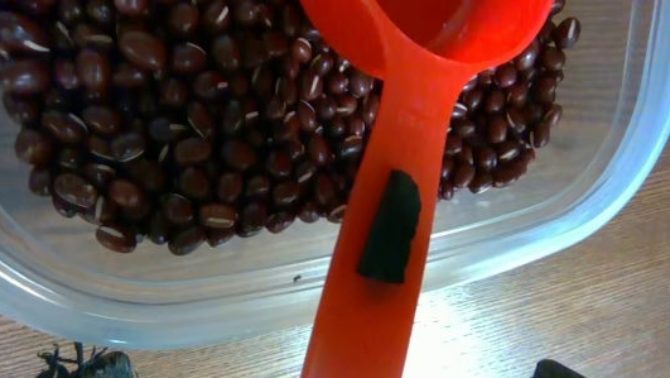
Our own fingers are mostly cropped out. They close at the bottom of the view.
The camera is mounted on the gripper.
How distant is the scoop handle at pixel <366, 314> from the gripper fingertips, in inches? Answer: 1.3 in
